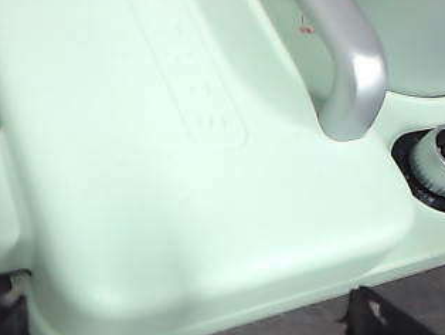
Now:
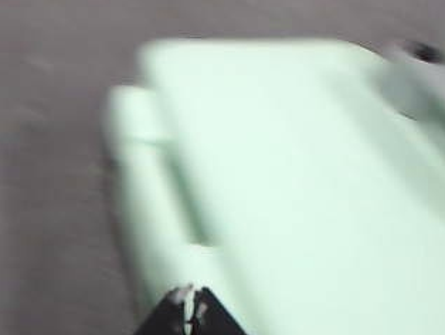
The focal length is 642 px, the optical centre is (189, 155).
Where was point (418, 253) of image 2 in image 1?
[227, 138]
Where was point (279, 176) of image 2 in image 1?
[85, 45]
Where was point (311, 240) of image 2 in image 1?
[111, 125]
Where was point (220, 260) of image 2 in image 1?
[3, 150]
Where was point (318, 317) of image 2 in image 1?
[105, 217]
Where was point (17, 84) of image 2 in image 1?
out of view
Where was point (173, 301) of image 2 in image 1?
on the gripper
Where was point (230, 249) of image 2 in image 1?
[15, 137]
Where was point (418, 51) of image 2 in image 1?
out of view
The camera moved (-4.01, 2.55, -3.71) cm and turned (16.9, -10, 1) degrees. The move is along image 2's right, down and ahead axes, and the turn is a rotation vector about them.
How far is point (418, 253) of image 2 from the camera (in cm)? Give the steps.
Match in image 1: (227, 138)
Lens distortion: small
Corrected for the turn = (227, 138) rotated by (-16.9, 10, -1) degrees = (348, 333)
Parallax in y = 333 − 253 = 80 px
Pixels from centre = 333 − 155 = 178 px
Depth = (focal length × move down − pixels from centre × move ahead) / parallax = (642 × 2.55 − 178 × (-3.71)) / 80 = (1637.1 − (-660.38)) / 80 = 2297.48 / 80 = 28.7 cm
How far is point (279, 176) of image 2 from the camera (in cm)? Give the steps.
Match in image 1: (85, 45)
Lens distortion: small
Corrected for the turn = (85, 45) rotated by (-16.9, 10, -1) degrees = (199, 237)
Parallax in x = 199 − 279 = -80 px
Pixels from centre = 199 − 189 = 10 px
Depth = (focal length × move right − pixels from centre × move ahead) / parallax = (642 × (-4.01) − 10 × (-3.71)) / (-80) = (-2574.42 − (-37.1)) / (-80) = -2537.32 / (-80) = 31.7 cm
